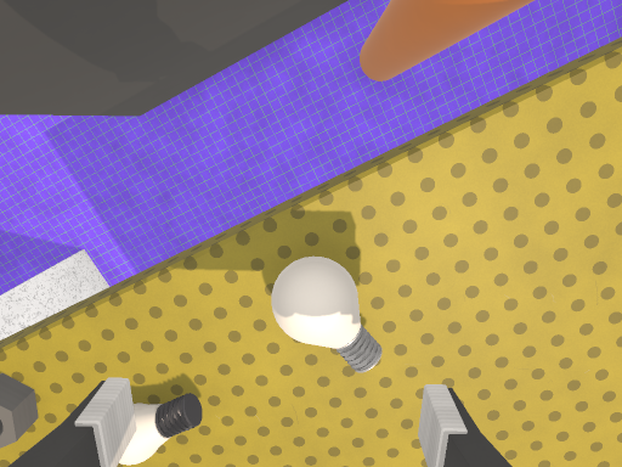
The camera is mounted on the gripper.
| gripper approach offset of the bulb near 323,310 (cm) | 3.8 |
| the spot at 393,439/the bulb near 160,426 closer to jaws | bulb near 160,426 |
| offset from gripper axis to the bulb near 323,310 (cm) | right: 1.6, then up: 1.4 |
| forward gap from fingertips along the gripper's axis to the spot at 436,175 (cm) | 7.6 |
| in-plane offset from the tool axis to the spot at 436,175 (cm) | right: 6.7, then up: 6.1 |
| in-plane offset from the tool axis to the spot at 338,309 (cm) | right: 2.2, then up: 1.3 |
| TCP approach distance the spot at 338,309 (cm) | 4.0 |
